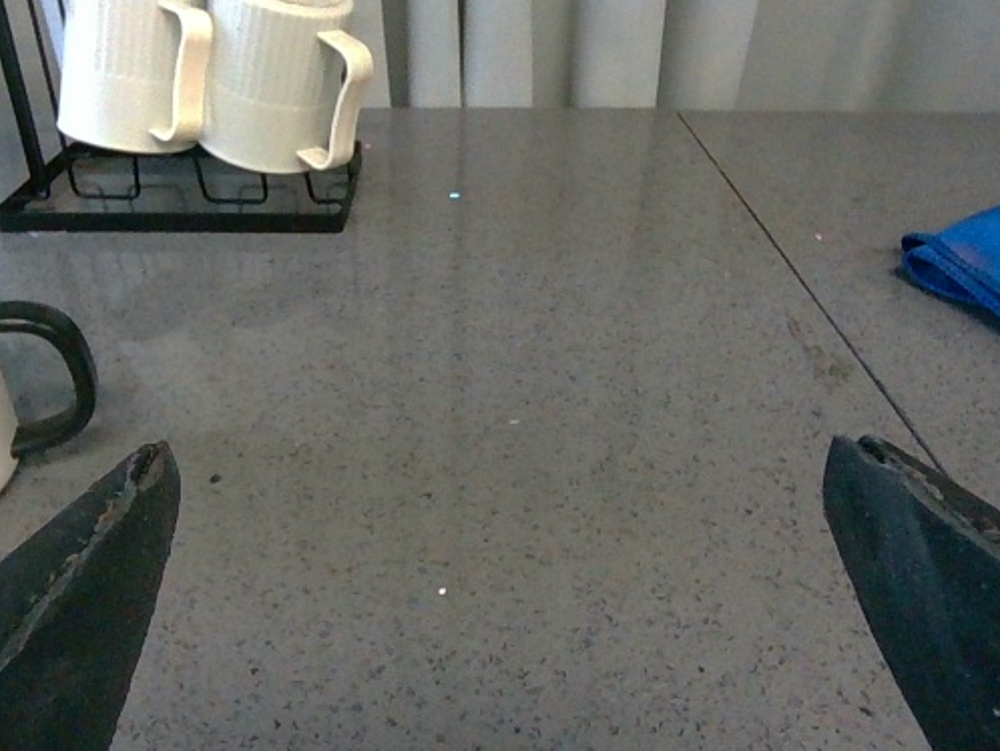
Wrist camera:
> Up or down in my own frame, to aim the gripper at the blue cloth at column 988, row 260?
Down.
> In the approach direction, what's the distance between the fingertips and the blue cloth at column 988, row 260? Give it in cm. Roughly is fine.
Around 29 cm.
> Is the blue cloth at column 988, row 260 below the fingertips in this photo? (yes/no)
No.
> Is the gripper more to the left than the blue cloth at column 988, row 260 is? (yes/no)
Yes.
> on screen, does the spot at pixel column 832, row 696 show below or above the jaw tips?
Below.
